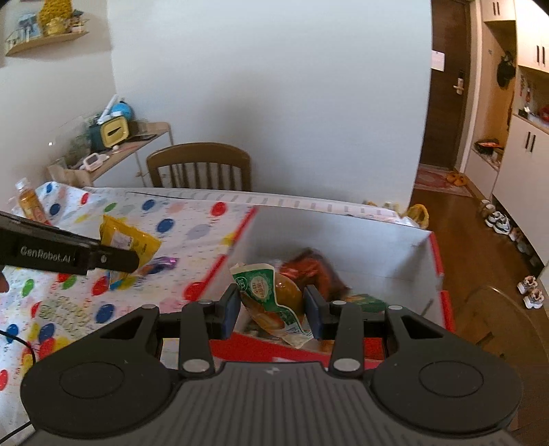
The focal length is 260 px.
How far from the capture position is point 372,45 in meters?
0.805

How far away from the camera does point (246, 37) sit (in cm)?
88.8

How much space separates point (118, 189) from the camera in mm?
702

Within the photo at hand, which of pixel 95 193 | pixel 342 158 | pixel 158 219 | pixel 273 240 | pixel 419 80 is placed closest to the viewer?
pixel 273 240

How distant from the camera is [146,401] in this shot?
40 mm

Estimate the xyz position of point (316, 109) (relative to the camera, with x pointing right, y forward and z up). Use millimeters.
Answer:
(197, 1041, 528)

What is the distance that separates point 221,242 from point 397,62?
1018 millimetres

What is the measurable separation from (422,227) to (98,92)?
178.0cm

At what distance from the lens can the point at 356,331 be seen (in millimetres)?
72

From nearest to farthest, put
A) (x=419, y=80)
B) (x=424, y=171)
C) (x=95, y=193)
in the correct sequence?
1. (x=95, y=193)
2. (x=419, y=80)
3. (x=424, y=171)

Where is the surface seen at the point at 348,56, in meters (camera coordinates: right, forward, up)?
(0.319, 0.862, 0.720)

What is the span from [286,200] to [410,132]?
0.811 metres

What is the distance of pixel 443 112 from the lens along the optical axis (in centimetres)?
205.0

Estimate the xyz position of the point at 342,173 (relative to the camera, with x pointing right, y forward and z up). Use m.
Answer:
(0.346, 1.202, 0.271)

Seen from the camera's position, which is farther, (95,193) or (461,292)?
(461,292)

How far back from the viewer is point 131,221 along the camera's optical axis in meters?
0.566

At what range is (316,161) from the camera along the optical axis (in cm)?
119.1

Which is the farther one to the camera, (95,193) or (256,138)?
(256,138)

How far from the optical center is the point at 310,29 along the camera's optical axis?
2.694ft

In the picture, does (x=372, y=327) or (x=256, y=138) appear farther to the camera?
(x=256, y=138)

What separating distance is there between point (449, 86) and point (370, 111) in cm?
190.6

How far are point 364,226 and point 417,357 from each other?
31.9cm

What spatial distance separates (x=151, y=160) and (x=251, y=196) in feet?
1.793
